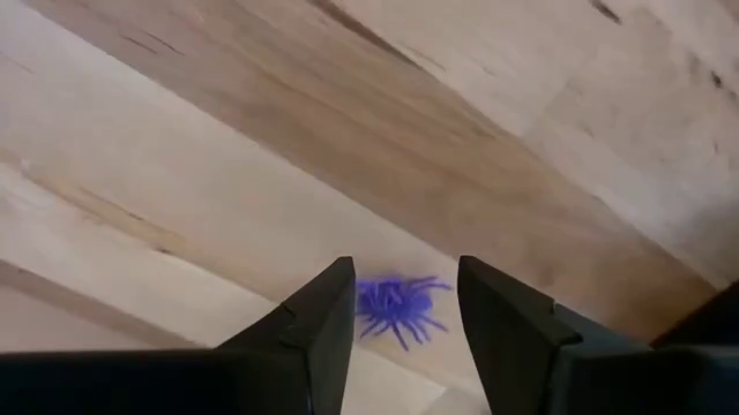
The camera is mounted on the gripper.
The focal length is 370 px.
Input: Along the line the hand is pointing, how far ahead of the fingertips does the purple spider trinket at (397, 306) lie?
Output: approx. 1.5 cm
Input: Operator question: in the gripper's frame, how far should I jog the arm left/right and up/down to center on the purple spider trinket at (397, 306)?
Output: left 0.3 cm, down 2.3 cm
